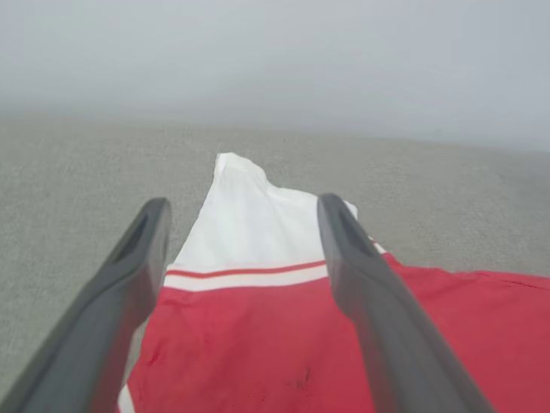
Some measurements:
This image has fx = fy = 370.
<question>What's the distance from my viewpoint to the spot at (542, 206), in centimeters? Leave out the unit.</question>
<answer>40.1</answer>
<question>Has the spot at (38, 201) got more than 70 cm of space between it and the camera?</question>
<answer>No.</answer>
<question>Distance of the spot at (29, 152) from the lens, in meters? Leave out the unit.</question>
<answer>0.328</answer>
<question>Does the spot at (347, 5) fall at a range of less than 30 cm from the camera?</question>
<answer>No.</answer>
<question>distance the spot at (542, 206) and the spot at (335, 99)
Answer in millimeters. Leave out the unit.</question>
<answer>312</answer>
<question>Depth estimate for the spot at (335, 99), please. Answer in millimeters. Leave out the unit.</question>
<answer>580</answer>
